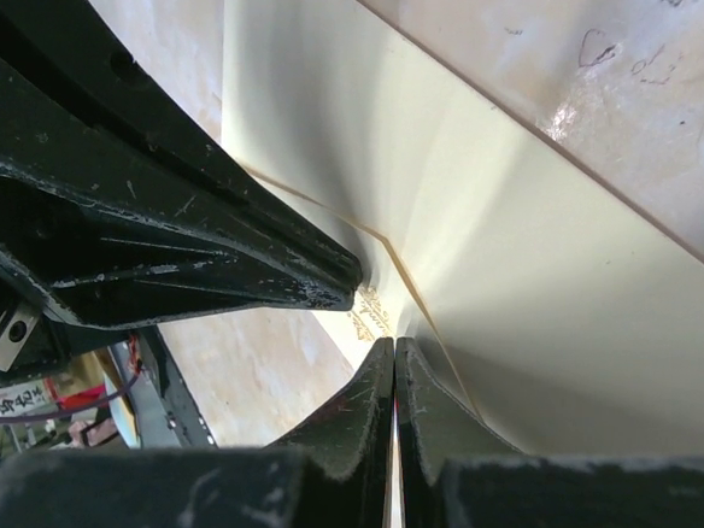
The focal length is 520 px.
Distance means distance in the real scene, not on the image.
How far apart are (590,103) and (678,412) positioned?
0.184ft

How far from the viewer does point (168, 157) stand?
0.130m

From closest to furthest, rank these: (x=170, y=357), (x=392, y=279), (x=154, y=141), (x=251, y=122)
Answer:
(x=154, y=141) < (x=392, y=279) < (x=251, y=122) < (x=170, y=357)

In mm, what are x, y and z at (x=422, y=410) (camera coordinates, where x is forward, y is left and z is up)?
(91, -13, -26)

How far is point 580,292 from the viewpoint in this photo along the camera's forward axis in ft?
0.314

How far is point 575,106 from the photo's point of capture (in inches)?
3.43

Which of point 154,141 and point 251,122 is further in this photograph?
point 251,122

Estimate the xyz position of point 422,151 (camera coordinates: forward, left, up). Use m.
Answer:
(0.124, -0.017, 0.027)

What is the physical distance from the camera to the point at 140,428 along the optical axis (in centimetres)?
81.0

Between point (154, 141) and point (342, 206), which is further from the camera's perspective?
point (342, 206)

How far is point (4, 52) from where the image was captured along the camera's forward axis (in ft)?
0.369

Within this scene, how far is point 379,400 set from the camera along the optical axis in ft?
0.318

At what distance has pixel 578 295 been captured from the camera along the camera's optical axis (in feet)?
0.316

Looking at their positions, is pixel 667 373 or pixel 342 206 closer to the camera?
pixel 667 373

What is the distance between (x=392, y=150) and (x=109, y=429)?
338.6 centimetres

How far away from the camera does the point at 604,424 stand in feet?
0.325

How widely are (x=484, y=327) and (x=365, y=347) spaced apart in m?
0.060

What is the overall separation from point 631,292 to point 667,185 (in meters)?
0.020

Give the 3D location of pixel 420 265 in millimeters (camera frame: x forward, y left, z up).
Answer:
(136, -18, -1)

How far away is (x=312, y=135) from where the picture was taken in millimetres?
166

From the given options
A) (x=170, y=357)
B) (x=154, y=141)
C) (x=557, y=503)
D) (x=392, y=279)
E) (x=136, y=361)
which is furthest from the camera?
(x=136, y=361)

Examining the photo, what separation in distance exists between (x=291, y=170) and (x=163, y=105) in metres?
0.060
